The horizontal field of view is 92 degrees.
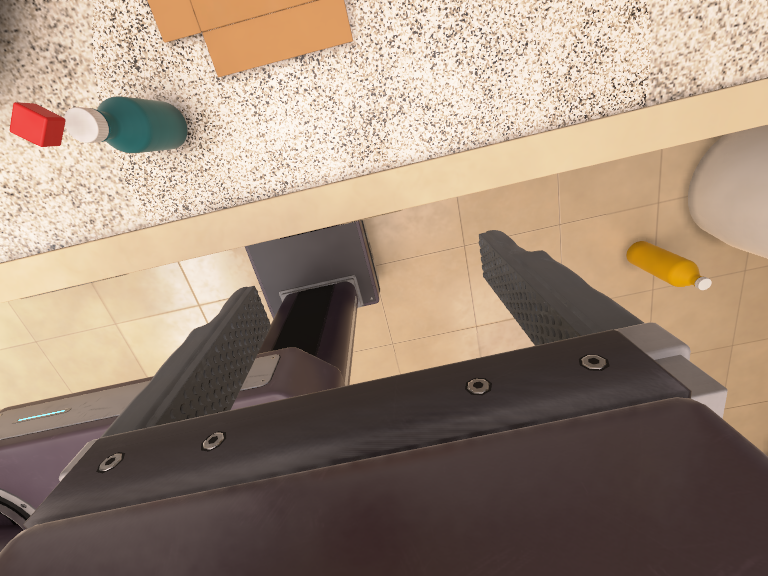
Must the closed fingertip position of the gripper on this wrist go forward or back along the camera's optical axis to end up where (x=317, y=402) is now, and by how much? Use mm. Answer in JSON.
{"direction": "back", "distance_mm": 112}

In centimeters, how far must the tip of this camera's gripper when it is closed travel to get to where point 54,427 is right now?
38.8

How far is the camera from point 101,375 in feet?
5.622

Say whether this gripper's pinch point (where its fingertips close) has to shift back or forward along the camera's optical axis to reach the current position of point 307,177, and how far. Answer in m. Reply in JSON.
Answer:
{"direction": "forward", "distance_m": 0.352}

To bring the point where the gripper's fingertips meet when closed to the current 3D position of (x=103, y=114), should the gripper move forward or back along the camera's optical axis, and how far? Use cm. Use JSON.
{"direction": "forward", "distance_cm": 18.8}

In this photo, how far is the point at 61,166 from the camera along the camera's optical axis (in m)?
0.525

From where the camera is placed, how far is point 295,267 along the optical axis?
1267 millimetres

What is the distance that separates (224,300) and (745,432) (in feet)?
8.735

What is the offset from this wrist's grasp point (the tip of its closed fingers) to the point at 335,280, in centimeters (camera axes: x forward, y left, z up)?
(109.5, 16.0, 2.3)

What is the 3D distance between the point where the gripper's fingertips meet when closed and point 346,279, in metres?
1.098

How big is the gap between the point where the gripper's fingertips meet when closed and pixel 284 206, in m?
0.401

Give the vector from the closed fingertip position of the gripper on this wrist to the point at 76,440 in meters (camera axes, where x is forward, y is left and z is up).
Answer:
(0.167, 0.284, -0.147)

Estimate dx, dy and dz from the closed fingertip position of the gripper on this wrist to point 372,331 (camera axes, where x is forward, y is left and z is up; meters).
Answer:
(1.464, 0.044, -0.196)

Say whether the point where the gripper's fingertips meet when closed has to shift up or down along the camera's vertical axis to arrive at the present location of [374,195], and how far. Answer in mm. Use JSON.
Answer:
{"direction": "up", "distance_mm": 131}

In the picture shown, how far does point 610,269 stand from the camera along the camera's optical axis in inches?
61.19

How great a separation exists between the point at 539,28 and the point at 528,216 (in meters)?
1.055

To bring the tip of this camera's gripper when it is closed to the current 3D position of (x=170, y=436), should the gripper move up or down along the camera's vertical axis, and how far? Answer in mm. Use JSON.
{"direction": "down", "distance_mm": 33}

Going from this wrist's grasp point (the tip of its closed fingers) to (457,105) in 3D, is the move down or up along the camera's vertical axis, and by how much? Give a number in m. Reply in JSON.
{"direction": "up", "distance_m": 0.244}

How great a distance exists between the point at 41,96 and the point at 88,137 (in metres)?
0.230

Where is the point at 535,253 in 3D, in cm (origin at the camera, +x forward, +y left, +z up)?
(14.0, -5.7, 1.3)
